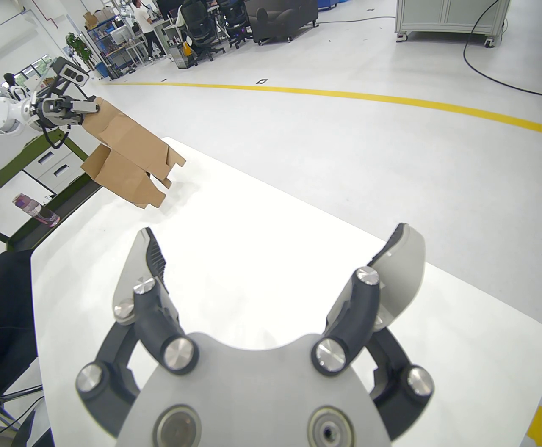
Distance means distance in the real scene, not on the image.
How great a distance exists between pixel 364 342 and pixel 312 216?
1.025 feet

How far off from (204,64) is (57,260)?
2.668 metres

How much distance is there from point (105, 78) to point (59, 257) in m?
3.906

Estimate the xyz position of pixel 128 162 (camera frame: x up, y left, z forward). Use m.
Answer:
(0.103, 0.301, 0.422)

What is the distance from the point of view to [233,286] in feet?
1.100

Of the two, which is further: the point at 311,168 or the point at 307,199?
the point at 311,168

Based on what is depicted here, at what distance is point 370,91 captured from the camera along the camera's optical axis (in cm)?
162.7

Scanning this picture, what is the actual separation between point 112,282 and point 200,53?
2756mm

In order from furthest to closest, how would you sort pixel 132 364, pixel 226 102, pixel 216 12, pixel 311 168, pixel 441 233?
pixel 216 12, pixel 226 102, pixel 311 168, pixel 441 233, pixel 132 364

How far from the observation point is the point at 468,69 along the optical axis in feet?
5.037

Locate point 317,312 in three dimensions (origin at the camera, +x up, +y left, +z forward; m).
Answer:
(-0.142, -0.067, 0.277)

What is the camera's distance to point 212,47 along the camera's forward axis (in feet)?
7.628

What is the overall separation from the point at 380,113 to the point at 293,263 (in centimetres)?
159.8

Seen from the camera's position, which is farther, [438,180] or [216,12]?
[216,12]

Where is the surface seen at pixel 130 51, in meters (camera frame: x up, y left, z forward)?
(2.221, 1.941, 2.650)

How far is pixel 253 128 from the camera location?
1.686 meters

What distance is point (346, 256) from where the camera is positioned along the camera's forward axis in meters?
0.309

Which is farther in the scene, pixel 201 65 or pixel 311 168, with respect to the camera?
pixel 201 65

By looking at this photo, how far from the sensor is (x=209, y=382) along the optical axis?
52 mm

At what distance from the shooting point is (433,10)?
4.752 feet

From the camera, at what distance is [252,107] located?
187.0cm

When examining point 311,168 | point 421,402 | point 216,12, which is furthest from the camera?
point 216,12

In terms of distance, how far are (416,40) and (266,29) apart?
64.77 inches
